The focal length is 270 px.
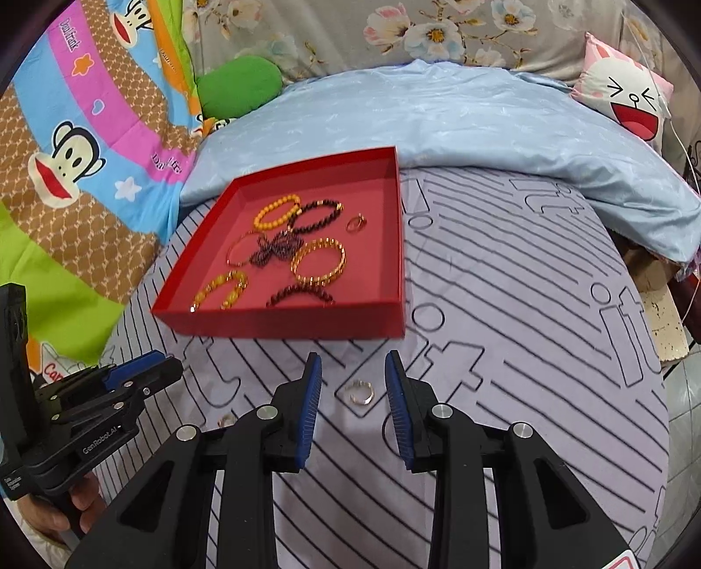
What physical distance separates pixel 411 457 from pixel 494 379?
0.129 metres

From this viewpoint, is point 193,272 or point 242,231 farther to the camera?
point 242,231

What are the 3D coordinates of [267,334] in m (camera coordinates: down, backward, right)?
(0.033, -0.216, -0.069)

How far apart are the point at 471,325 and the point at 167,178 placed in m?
0.621

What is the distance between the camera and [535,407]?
14.3 cm

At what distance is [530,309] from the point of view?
0.187 m

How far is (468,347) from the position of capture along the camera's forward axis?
7.24 inches

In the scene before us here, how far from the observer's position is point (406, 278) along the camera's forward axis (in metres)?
0.234

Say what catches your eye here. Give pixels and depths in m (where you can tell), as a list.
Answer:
- small ring (355, 223)
- cartoon monkey blanket (87, 152)
- red tray (280, 324): 0.198 m
- pink cat pillow (627, 87)
- gold ring (360, 392)

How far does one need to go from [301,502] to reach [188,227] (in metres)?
0.442

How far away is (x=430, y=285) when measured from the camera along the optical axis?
0.224m

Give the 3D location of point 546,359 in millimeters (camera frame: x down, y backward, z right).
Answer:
(48, -160, 144)

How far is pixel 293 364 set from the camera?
0.208 m

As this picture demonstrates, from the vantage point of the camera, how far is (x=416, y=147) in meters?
0.323

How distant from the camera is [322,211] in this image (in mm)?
322

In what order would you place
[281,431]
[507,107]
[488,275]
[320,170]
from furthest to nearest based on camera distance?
[507,107]
[320,170]
[488,275]
[281,431]

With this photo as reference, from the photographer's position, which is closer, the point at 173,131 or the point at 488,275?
the point at 488,275

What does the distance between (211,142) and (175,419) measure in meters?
0.721
